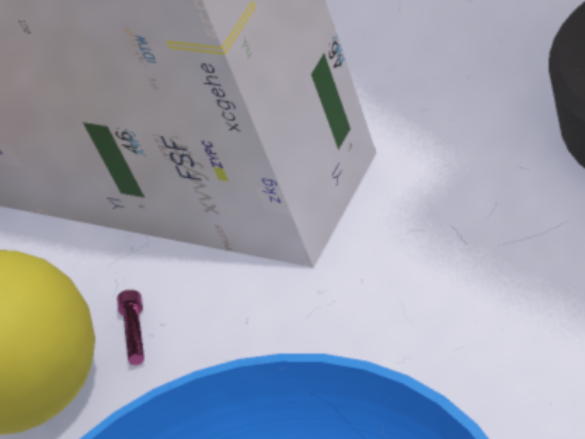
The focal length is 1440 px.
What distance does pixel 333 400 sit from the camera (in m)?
0.423

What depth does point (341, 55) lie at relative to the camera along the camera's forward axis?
1.680ft

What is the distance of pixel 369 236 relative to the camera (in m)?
0.522

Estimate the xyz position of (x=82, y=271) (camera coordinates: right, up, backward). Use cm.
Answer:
(-8.1, -2.0, -55.2)

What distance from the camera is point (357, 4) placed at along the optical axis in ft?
2.011

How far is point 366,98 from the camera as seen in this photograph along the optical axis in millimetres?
572

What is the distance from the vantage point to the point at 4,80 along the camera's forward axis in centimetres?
51.3

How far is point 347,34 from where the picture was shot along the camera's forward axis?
602mm

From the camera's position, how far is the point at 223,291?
0.525m
